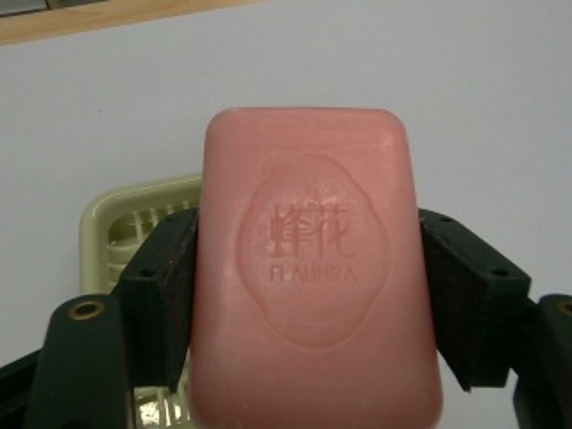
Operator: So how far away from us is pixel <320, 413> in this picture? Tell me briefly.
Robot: The depth of pixel <320, 413> is 2.8 inches.
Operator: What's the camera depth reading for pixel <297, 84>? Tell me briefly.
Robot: From the lens, pixel <297, 84> is about 11.1 inches away.
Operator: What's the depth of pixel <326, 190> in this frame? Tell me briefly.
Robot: The distance from the camera to pixel <326, 190> is 3.4 inches.
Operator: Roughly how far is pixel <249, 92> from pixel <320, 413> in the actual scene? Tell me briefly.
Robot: The distance from pixel <249, 92> to pixel <320, 413> is 9.4 inches.
